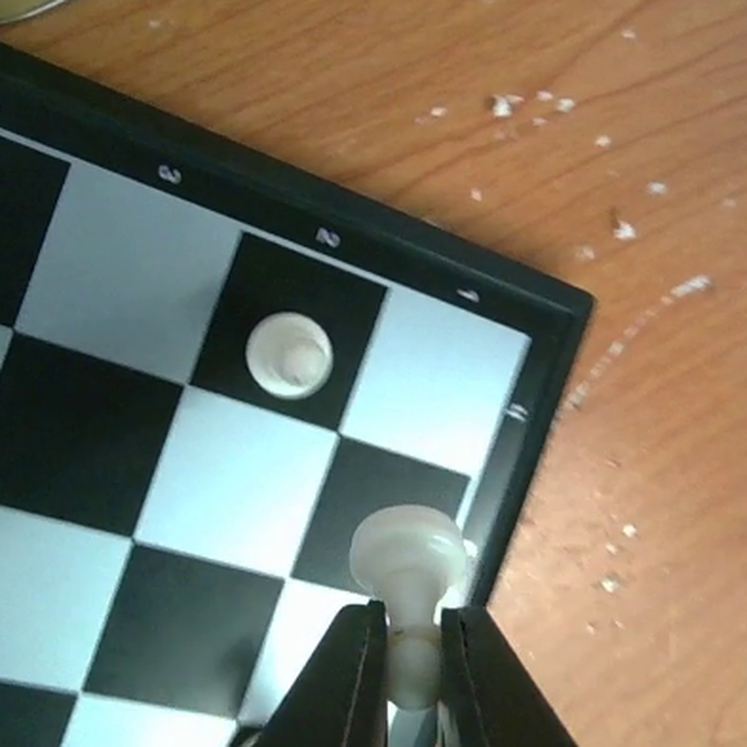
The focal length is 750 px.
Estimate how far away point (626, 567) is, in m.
0.20
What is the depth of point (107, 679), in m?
0.14
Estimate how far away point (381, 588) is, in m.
0.10
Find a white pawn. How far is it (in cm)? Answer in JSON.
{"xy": [407, 550], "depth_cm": 9.9}
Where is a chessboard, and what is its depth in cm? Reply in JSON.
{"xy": [82, 510], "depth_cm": 13.9}
